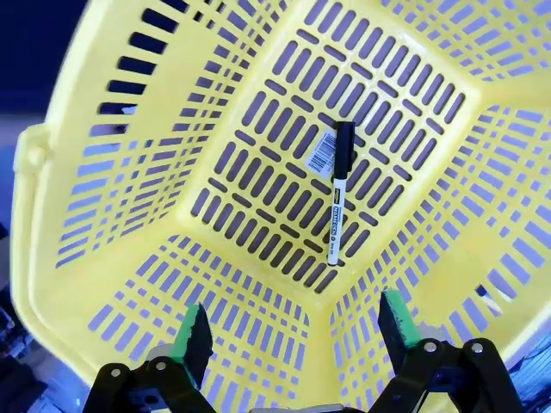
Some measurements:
Input: Work out how far the point at (78, 335) is from the camera's viewpoint. Answer in centimeters. Digits only.
Output: 16.8
Input: Work out how far the point at (226, 335) is from the camera's viewpoint. Answer in centimeters. Digits only.
Output: 24.0
Input: Work out how far the point at (87, 290) is from the camera's viewpoint. Answer in centimeters. Digits only.
Output: 19.3
Input: Work out how far the point at (269, 120) is from the camera's viewpoint. Answer in centimeters. Digits only.
Output: 27.1
Input: Work out how far the point at (95, 25) is from the camera's viewpoint. Answer in centimeters. Digits only.
Output: 9.2
Input: Work out how far the point at (473, 37) is from the camera's viewpoint. Answer in centimeters. Digits only.
Output: 16.7
